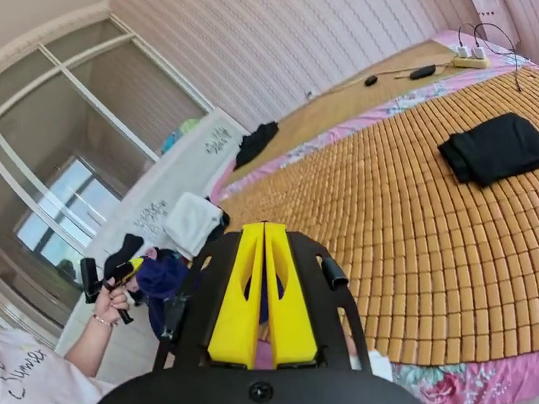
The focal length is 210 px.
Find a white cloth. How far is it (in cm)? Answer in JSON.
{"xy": [193, 217], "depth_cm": 100.8}
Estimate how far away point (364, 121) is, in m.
0.798
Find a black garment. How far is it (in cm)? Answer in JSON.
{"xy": [251, 146], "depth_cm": 167.1}
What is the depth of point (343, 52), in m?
1.207
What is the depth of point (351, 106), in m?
1.005
